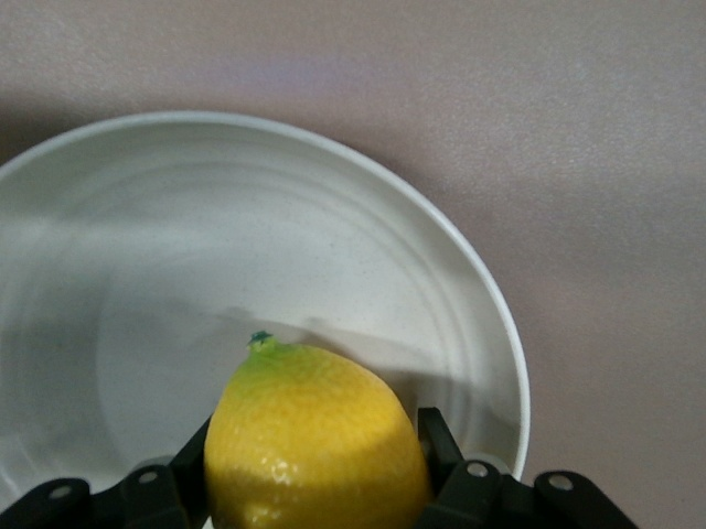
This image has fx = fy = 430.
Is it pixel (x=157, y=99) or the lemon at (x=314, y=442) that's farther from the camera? pixel (x=157, y=99)
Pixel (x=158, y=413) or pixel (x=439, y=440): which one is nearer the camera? pixel (x=439, y=440)
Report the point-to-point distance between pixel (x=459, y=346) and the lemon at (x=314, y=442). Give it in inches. 2.3
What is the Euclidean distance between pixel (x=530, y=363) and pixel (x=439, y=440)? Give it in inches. 1.9
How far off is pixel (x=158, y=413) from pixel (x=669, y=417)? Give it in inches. 7.4
